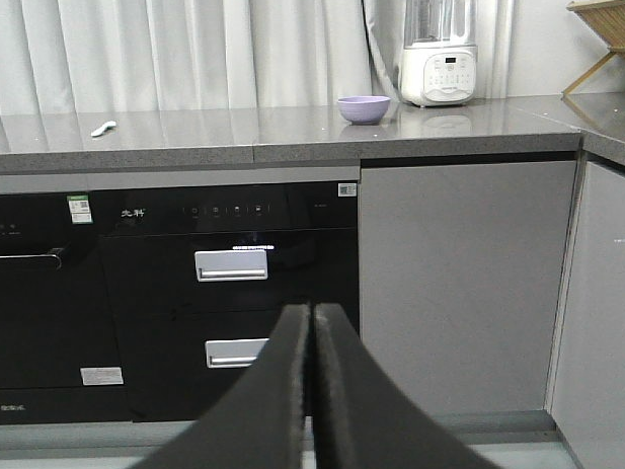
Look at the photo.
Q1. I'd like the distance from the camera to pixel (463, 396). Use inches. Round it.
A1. 52

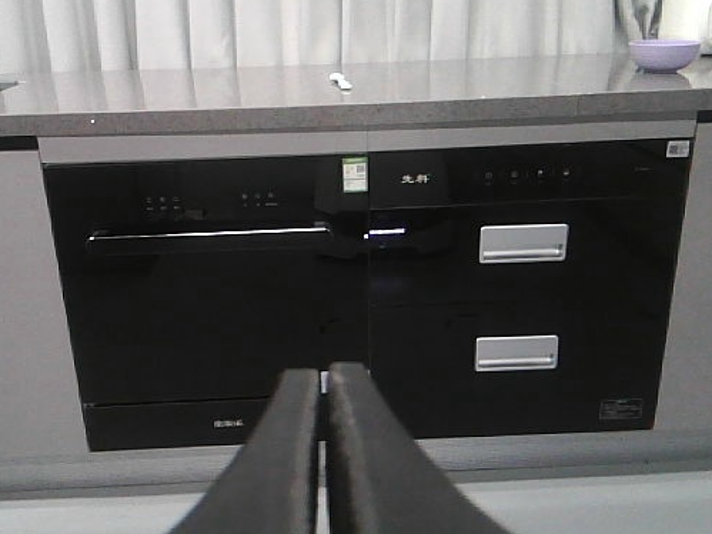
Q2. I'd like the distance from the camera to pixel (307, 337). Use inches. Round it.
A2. 56

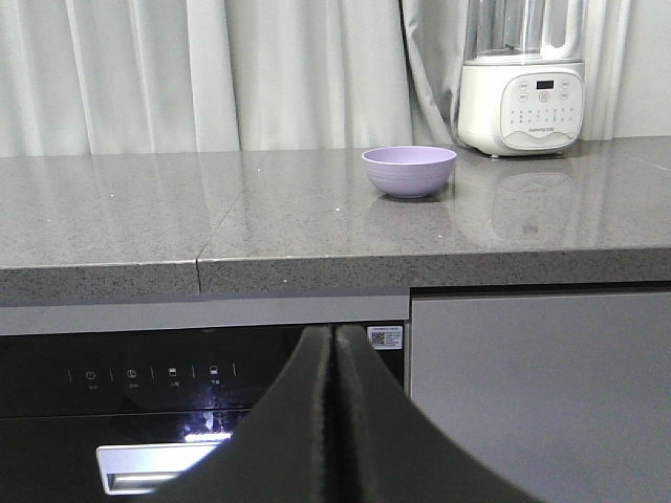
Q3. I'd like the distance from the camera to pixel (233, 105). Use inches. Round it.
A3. 44

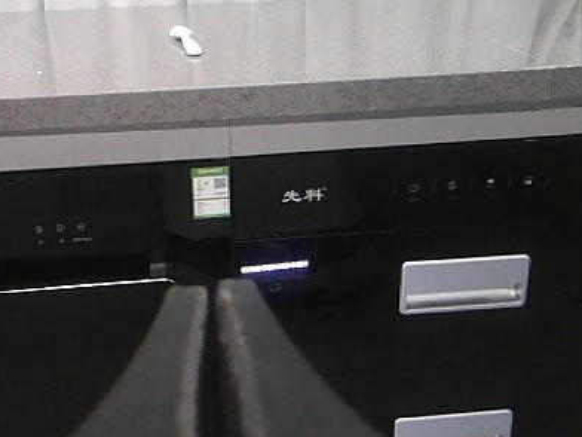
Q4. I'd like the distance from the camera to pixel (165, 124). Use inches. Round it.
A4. 32

